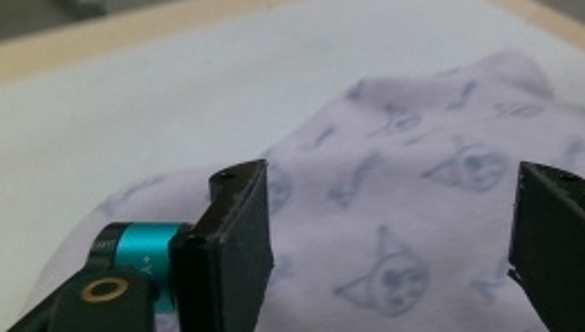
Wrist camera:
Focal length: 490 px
- depth to the surface at x=142, y=57: 31.8 centimetres
- depth to the cloth at x=397, y=243: 20.0 centimetres
- depth to the surface at x=238, y=312: 8.0 centimetres
- depth to the surface at x=99, y=288: 7.0 centimetres
- depth to the surface at x=19, y=84: 28.8 centimetres
